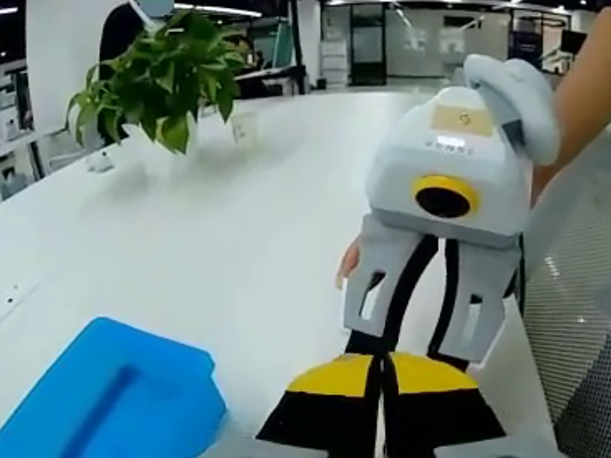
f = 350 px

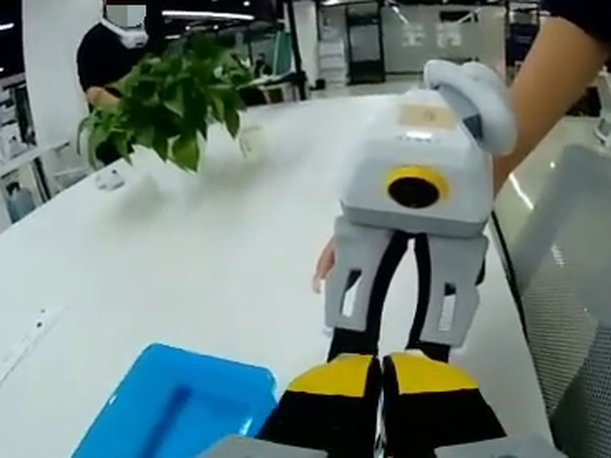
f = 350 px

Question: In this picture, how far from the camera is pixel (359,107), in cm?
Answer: 145.0 cm

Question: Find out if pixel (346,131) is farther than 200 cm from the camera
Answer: No

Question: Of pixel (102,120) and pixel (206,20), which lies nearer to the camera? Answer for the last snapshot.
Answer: Pixel (102,120)

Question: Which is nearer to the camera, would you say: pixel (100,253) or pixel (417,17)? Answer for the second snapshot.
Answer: Pixel (100,253)

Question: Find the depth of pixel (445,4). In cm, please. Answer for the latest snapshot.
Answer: 458.7 cm

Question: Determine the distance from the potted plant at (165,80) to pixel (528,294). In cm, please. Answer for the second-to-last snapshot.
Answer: 62.2 cm

